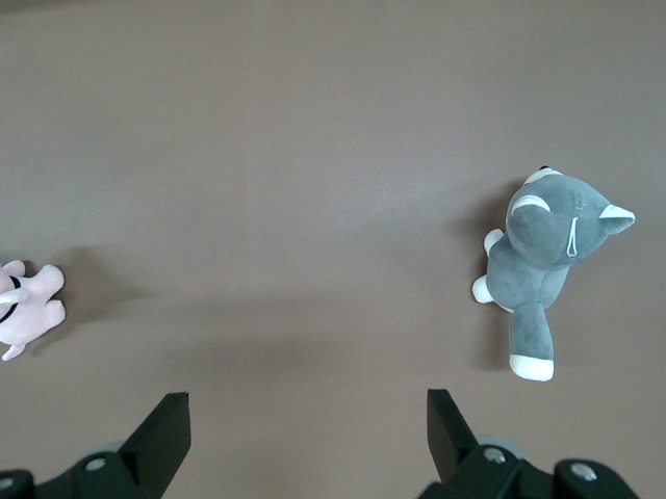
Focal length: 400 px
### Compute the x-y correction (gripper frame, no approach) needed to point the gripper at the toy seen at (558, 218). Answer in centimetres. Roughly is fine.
You'd move 27 centimetres right and 6 centimetres up.

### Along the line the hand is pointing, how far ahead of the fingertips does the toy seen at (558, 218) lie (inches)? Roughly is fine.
12 inches in the pointing direction.

